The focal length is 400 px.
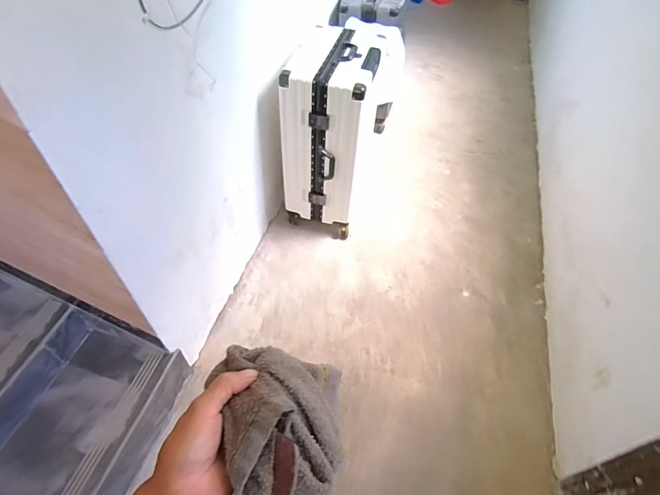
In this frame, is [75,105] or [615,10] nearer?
[75,105]

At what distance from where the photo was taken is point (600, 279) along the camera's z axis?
121.9 cm

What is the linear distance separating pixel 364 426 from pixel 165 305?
719mm

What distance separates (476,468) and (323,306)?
2.369 ft

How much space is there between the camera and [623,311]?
1093 millimetres

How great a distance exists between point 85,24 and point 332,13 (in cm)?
150.2

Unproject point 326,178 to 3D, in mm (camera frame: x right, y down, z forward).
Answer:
(-13, -264, 1528)

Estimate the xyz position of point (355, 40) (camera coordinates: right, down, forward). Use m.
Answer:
(0.096, -0.762, 1.466)

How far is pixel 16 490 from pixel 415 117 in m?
2.207

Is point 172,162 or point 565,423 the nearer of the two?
point 172,162

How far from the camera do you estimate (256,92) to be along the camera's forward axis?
1.326 meters

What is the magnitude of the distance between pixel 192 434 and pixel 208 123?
0.965 meters

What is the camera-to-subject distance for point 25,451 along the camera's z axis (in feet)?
3.322

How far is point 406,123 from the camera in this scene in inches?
86.85

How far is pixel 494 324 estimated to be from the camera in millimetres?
1492

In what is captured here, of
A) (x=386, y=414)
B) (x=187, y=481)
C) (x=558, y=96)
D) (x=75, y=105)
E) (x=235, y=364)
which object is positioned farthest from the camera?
(x=558, y=96)

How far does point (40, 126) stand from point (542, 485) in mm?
1500

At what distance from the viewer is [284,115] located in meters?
1.378

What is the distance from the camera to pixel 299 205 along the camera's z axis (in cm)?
168.0

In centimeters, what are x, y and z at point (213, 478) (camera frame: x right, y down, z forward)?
(-9.1, 18.0, 31.0)

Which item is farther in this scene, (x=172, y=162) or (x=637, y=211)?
(x=637, y=211)

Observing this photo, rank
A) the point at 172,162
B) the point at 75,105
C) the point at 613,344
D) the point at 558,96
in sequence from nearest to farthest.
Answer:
the point at 75,105, the point at 172,162, the point at 613,344, the point at 558,96

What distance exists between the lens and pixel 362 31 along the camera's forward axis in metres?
1.503
